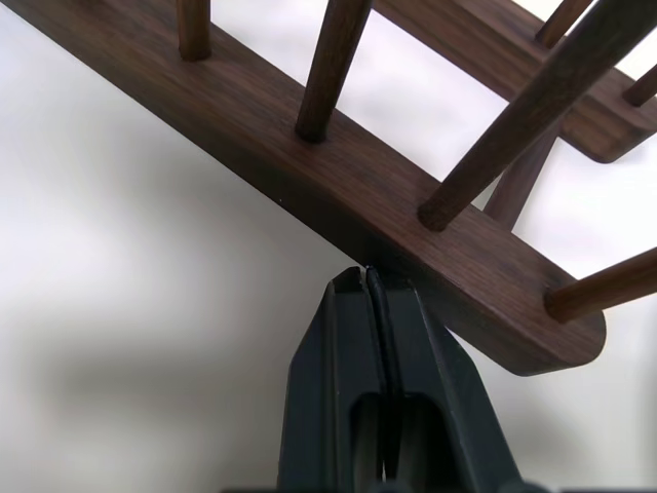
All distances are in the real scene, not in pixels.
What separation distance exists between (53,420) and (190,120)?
73 millimetres

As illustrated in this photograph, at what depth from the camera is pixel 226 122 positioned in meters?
0.094

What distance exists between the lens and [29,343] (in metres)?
0.086

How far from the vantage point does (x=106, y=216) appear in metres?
0.098

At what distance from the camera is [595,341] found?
9.2cm

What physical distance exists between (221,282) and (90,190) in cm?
4.0

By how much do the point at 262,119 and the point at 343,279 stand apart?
0.042 meters

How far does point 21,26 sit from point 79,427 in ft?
0.348

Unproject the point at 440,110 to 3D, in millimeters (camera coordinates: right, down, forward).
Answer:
(42, -49, 145)

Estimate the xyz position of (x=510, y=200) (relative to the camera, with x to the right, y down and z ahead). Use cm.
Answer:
(5.1, -1.3, 11.2)

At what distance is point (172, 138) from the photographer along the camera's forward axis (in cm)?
10.7

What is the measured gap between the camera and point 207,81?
0.315ft

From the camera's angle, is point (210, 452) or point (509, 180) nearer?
point (210, 452)

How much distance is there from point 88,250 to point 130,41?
0.168 feet

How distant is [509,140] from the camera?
0.064 metres

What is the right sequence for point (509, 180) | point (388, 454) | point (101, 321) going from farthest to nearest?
point (509, 180) > point (101, 321) > point (388, 454)

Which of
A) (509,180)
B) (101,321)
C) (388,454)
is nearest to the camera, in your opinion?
(388,454)

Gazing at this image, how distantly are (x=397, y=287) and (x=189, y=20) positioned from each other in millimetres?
74

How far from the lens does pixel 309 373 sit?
2.51 inches

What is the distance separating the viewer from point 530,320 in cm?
9.0

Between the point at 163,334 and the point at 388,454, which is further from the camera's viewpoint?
the point at 163,334

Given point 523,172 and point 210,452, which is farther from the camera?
point 523,172

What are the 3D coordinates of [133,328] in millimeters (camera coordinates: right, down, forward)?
(-43, 18, 91)
